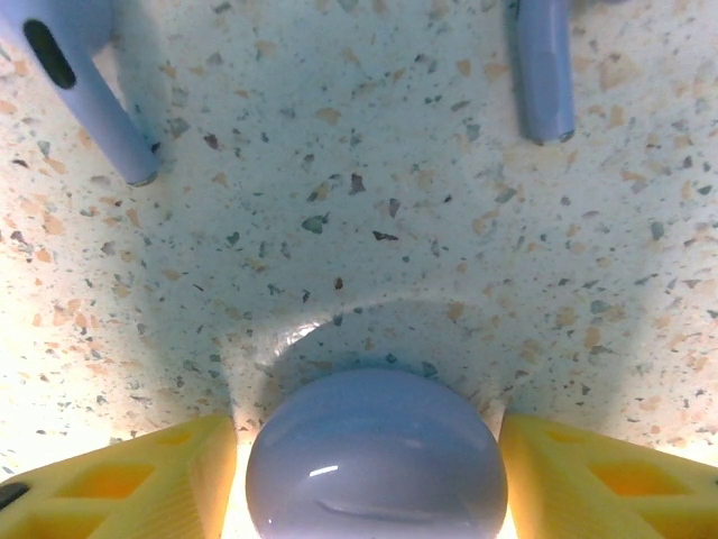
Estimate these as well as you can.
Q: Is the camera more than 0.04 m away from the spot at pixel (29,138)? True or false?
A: True.
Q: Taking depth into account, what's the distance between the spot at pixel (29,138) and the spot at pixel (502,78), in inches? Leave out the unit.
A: 3.0
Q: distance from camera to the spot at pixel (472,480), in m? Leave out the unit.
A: 0.075
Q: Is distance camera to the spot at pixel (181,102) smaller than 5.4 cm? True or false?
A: False.
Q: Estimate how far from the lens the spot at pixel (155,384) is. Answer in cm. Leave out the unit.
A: 9.1
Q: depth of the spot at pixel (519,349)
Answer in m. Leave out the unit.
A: 0.083
